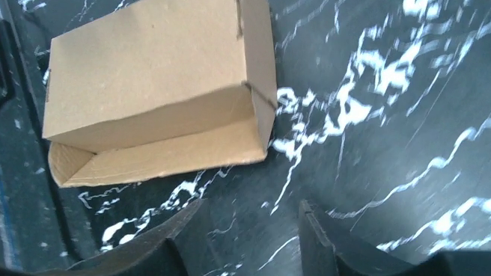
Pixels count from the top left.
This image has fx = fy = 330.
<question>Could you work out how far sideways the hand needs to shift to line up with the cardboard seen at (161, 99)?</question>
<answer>62 mm left</answer>
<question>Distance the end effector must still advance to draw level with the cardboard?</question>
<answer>92 mm</answer>
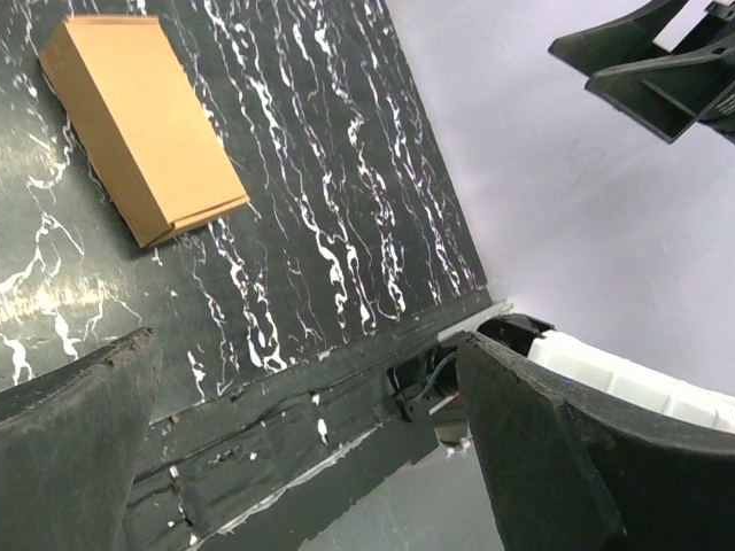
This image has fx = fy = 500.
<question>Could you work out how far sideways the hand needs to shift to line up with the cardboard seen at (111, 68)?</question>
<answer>160 mm left</answer>
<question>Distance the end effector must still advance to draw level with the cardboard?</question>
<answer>299 mm</answer>
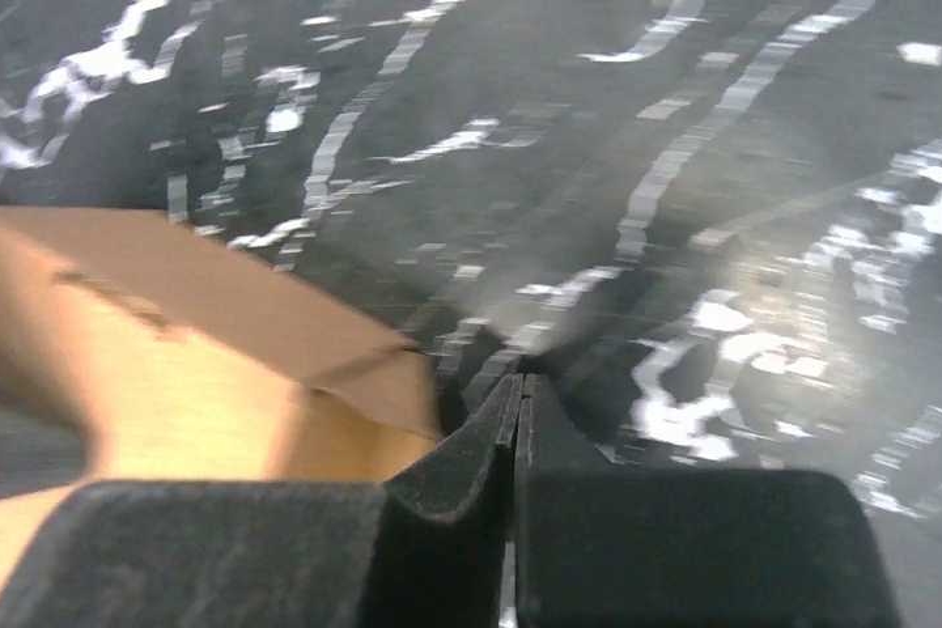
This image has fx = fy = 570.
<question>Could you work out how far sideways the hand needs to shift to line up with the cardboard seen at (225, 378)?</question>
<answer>57 mm left</answer>
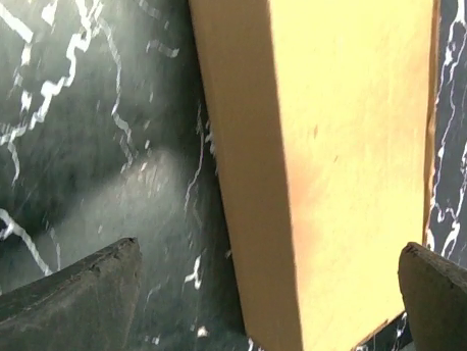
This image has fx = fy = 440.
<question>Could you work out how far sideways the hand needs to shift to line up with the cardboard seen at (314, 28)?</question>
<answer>15 mm right</answer>
